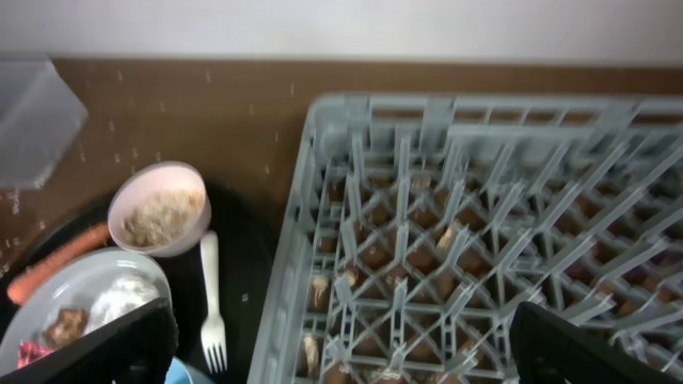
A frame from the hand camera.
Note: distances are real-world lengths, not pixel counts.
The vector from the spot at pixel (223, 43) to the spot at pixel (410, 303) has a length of 0.550 metres.
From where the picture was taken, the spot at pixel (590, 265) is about 0.365 metres away.
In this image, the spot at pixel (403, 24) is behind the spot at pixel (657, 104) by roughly 0.180 metres.
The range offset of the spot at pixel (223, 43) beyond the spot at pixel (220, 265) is 0.211 metres.
